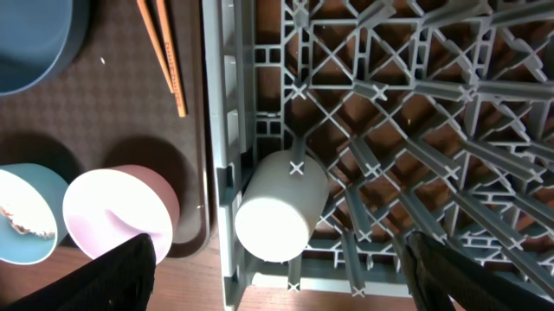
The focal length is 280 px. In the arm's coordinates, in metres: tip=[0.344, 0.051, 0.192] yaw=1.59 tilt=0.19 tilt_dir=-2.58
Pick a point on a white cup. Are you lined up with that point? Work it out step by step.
White cup: at (277, 207)
Spot straight below the gripper: (293, 144)
Error right in the image ≈ -0.009 m
Error up in the image ≈ -0.034 m
Image right, in the arm's axes = (cos(yaw), sin(yaw)) = (cos(1.59), sin(1.59)) = (-0.019, 1.000)
Image up, in the arm's axes = (-sin(yaw), cos(yaw)) = (-1.000, -0.019)
Move = error right × image right + error up × image up = -0.009 × (-0.019, 1.000) + (-0.034) × (-1.000, -0.019) = (0.034, -0.008) m
Goal = tip + move = (0.344, 0.051) + (0.034, -0.008) = (0.378, 0.043) m
Distance to move = √(0.034² + (-0.008)²) = 0.035 m
Lined up (within 0.02 m)? 0.035 ≥ 0.02, so no
